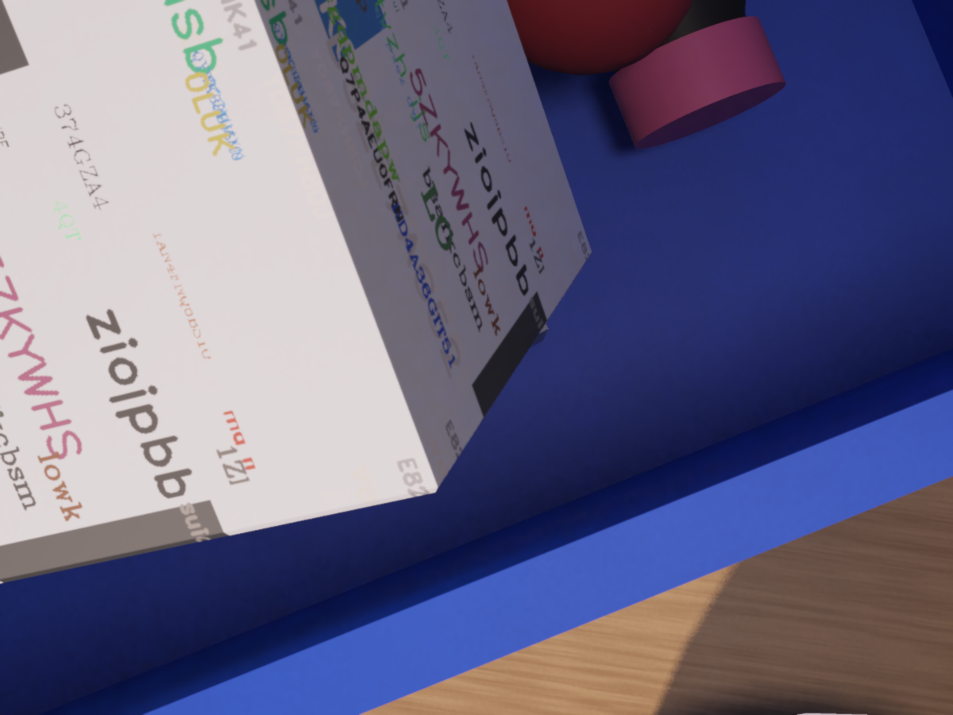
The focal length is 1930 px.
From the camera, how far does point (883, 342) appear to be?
381mm

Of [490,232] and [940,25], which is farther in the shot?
[940,25]

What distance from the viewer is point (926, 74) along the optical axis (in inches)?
15.14

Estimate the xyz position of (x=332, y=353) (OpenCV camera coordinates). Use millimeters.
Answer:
(-14, 0, 190)

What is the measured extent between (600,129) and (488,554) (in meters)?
0.13

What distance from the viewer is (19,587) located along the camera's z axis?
378 millimetres

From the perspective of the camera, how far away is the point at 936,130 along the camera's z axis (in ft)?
1.26

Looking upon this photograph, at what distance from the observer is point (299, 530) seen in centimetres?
37.9

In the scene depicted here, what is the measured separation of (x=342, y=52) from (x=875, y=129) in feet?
0.69

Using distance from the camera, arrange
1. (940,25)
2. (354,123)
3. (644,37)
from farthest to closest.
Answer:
(940,25), (644,37), (354,123)

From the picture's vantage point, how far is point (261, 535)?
0.38 meters

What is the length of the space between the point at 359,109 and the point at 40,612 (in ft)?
0.69

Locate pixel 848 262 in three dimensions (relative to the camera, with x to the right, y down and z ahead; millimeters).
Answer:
(74, -19, 382)

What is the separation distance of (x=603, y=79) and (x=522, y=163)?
0.15 meters

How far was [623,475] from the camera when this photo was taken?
14.94 inches

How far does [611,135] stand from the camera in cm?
38.4

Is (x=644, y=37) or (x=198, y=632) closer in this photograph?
(x=644, y=37)

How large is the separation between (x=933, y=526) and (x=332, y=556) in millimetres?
119

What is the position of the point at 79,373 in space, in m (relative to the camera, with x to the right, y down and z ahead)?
(-0.041, 0.002, 0.199)

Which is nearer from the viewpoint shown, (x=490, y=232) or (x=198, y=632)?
(x=490, y=232)

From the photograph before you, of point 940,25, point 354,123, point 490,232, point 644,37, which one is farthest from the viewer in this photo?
point 940,25

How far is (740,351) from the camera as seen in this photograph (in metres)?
0.38

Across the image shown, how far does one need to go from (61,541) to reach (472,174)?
0.06m
